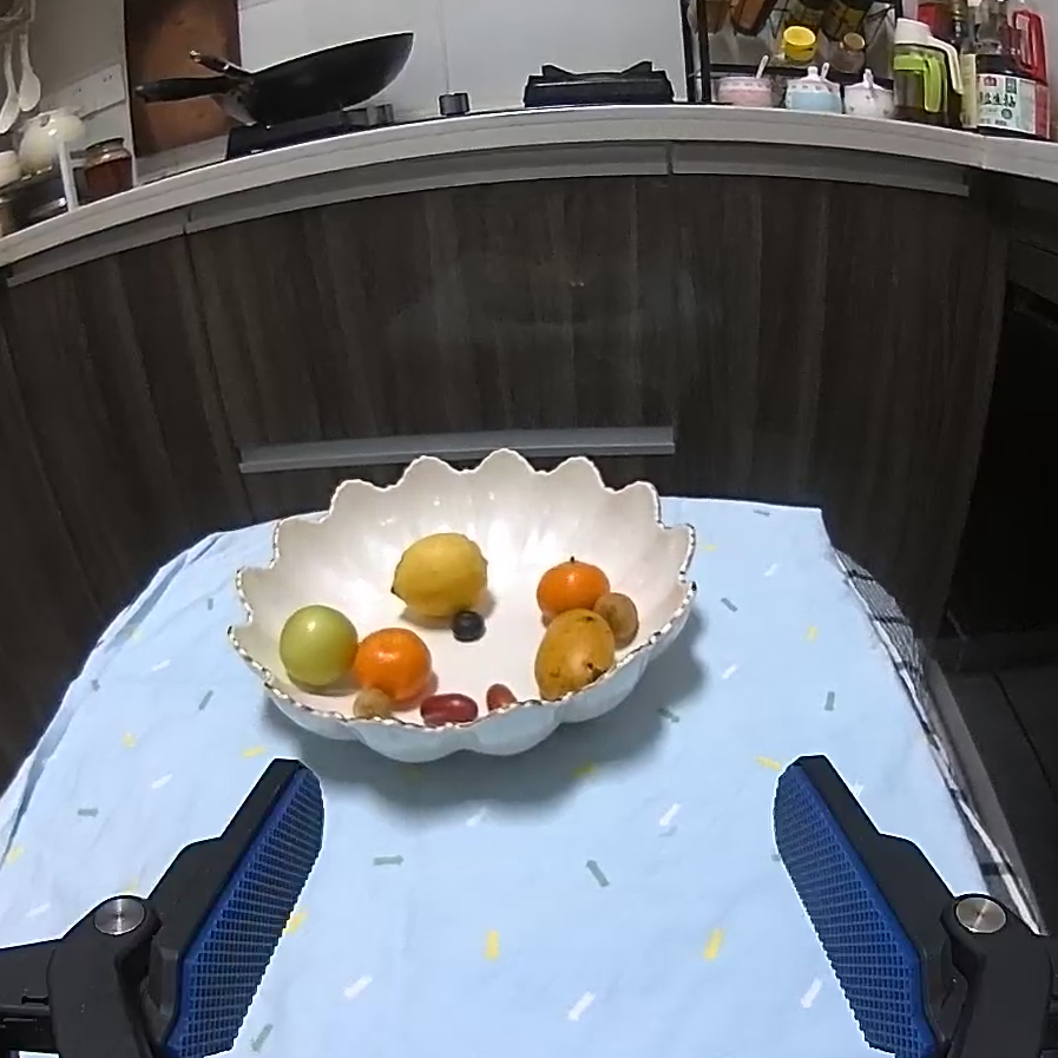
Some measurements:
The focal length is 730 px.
The physical width of the lemon near (441, 570) comes out to six centimetres.
The segment joining the lemon near (441, 570) and the white scalloped bowl near (526, 517) has a length of ten centimetres.
Seen from the camera, the light blue cloth lies at a depth of twenty-five centimetres.
